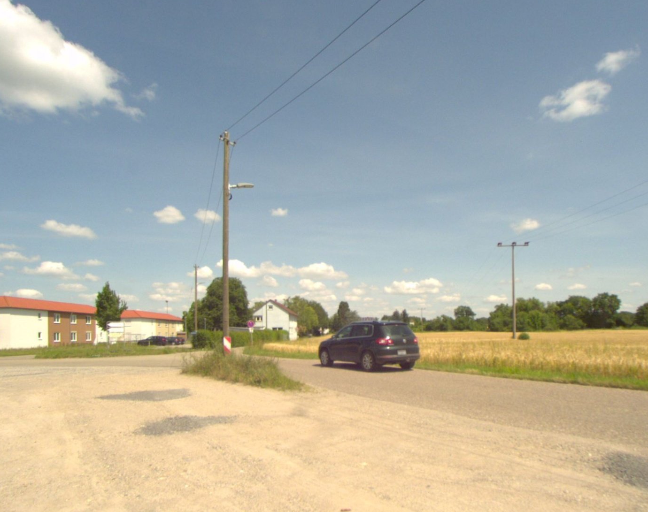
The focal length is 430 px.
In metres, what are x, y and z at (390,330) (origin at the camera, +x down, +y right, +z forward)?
(2.25, 2.04, 12.64)

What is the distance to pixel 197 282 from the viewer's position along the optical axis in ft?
154

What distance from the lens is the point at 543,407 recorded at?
24.3ft

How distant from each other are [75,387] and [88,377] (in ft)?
12.1

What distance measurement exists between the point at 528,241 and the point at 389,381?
50.3m

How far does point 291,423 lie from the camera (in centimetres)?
728

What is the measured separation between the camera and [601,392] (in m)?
9.12

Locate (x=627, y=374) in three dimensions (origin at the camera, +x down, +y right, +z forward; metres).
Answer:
(2.96, 7.69, 10.21)

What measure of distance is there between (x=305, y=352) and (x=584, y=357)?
51.1 feet

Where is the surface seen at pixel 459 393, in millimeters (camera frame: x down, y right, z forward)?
(3096, 3091, 9172)

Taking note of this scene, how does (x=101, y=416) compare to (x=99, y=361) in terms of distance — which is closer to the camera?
(x=101, y=416)

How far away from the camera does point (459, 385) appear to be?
10.6m

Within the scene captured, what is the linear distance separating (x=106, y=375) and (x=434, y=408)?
1458 centimetres

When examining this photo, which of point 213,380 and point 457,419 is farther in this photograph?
point 213,380

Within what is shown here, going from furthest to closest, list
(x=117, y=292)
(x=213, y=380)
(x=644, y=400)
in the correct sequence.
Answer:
1. (x=117, y=292)
2. (x=213, y=380)
3. (x=644, y=400)

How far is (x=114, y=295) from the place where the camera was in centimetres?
3904

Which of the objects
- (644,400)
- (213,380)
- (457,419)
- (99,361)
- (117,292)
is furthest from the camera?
(117,292)

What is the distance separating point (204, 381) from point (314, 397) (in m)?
4.91

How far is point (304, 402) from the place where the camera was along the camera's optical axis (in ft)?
30.4

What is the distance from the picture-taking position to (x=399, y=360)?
11994mm

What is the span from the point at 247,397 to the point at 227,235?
21.8ft

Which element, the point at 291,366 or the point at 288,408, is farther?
the point at 291,366

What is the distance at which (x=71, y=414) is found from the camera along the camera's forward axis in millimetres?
8486
